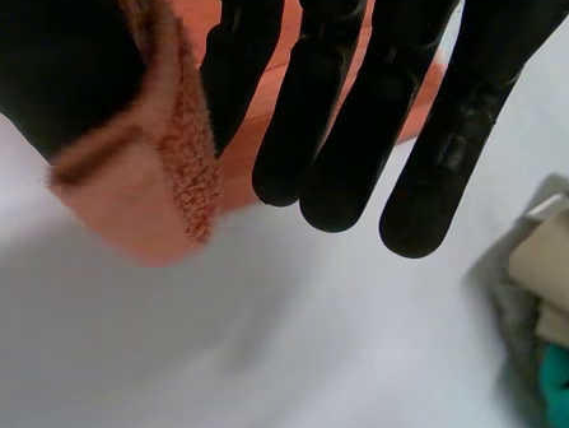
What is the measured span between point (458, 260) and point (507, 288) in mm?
33

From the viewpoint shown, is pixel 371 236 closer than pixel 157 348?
No

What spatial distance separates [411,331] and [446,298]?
0.123 feet

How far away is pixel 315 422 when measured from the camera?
21.6 cm

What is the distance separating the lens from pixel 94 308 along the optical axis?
0.185 m

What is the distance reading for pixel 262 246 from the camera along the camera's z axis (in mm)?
237

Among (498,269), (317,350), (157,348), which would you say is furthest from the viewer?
(498,269)

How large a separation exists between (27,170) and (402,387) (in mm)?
200

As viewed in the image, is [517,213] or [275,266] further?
[517,213]

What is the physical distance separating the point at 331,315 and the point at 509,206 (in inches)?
7.47

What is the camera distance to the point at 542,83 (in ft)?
1.565

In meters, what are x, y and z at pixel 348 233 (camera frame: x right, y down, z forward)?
(0.034, 0.011, 0.270)

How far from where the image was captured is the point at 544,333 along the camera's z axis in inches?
10.30

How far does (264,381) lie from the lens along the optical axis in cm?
21.1

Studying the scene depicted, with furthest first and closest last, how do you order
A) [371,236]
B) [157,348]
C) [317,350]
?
[371,236], [317,350], [157,348]

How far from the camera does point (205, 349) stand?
0.665 feet

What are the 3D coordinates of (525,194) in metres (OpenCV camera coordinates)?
(0.179, -0.014, 0.382)

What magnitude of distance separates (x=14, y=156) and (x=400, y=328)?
199 mm

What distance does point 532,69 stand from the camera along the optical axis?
475 mm

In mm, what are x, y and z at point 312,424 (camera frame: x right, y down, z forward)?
(12, 92, 215)

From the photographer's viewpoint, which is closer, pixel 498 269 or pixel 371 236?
pixel 371 236

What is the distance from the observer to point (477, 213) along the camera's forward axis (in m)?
0.341

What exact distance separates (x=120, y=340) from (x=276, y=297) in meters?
0.075
